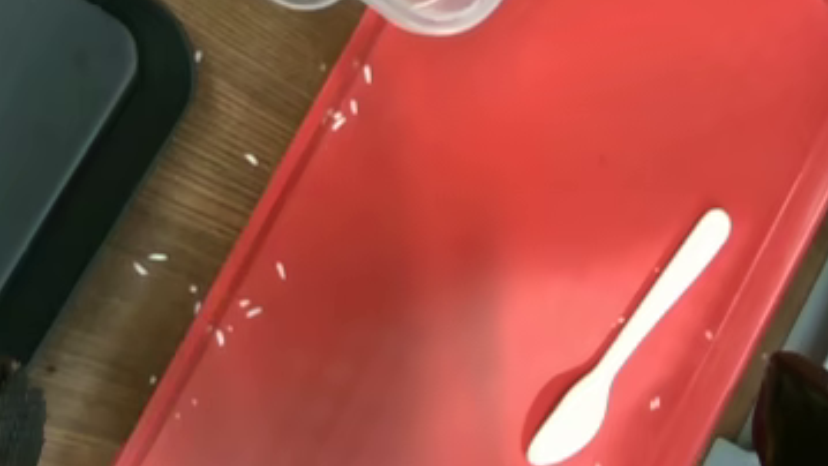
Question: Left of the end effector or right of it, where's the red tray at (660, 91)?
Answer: right

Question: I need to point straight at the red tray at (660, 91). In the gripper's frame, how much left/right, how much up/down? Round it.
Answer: 12cm right; 7cm down

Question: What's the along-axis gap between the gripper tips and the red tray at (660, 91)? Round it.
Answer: 25cm

